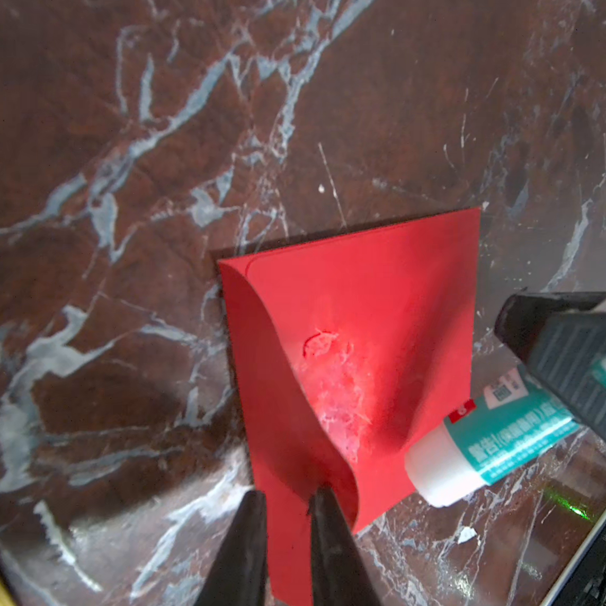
With respect to the fingers, the teal label is located on the right.
The teal label lies ahead of the gripper tips, along the gripper axis, by 0.018m.
